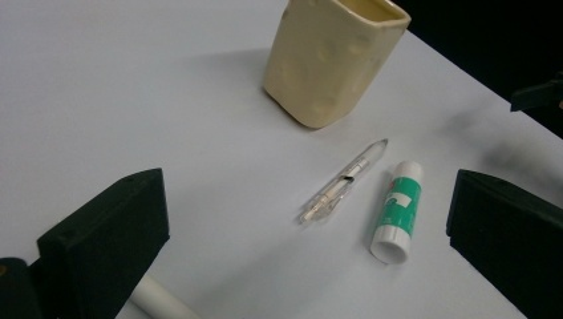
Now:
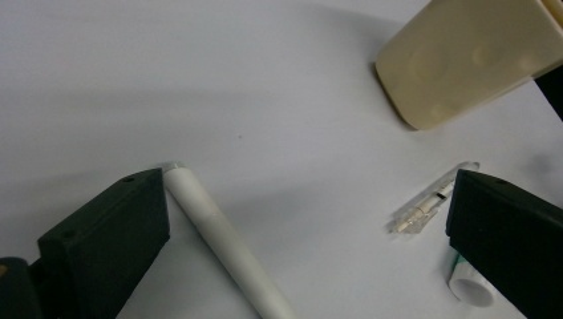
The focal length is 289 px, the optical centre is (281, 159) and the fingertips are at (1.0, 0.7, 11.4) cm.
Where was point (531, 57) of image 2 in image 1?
[355, 43]
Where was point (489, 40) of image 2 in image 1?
[322, 39]
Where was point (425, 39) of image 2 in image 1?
[284, 54]
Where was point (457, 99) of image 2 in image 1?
[327, 92]
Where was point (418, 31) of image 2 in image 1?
[278, 49]
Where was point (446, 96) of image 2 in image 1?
[317, 93]
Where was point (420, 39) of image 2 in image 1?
[281, 55]
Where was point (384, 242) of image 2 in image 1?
[295, 233]
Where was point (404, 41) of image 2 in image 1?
[272, 61]
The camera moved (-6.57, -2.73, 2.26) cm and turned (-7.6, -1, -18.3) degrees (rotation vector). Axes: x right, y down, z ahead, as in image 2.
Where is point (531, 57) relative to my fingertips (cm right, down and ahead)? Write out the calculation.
Match in image 1: (355, 43)
Lens distortion: small
Without the rotation = (355, 43) rotated by (7.6, 1, 18.3) degrees = (406, 28)
Shift in x = 406 − 531 = -125 px
Pixels from centre = 406 − 281 = 125 px
Depth = (focal length × move right − pixels from centre × move ahead) ÷ shift = (289 × (-6.57) − 125 × 2.26) ÷ (-125) = (-1898.73 − 282.5) ÷ (-125) = -2181.23 ÷ (-125) = 17.4 cm
Right of the camera ≈ 15.2 cm
Down from the camera ≈ -6.2 cm
From the fingertips = (right, down, depth) − fingertips = (15.2, -6.2, 17.4) − (1.0, 0.7, 11.4) = (14.2, -6.9, 6.0) cm
If I closed now, would that point be between the fingertips? no
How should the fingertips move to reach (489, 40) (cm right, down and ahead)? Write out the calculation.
Match in image 1: (322, 39)
Lens distortion: small
Without the rotation = (322, 39) rotated by (7.6, 1, 18.3) degrees = (374, 13)
Shift in x = 374 − 489 = -115 px
Pixels from centre = 374 − 281 = 93 px
Depth = (focal length × move right − pixels from centre × move ahead) ÷ shift = (289 × (-6.57) − 93 × 2.26) ÷ (-115) = (-1898.73 − 210.18) ÷ (-115) = -2108.91 ÷ (-115) = 18.3 cm
Right of the camera = (x − centre x) × depth ÷ focal length = (489 − 281) × 18.3 ÷ 289 = 13.2 cm
Down from the camera = (y − centre y) × depth ÷ focal length = (40 − 159) × 18.3 ÷ 289 = -7.5 cm
From the fingertips = (right, down, depth) − fingertips = (13.2, -7.5, 18.3) − (1.0, 0.7, 11.4) = (12.2, -8.2, 6.9) cm
If I closed now, would that point be between the fingertips? no
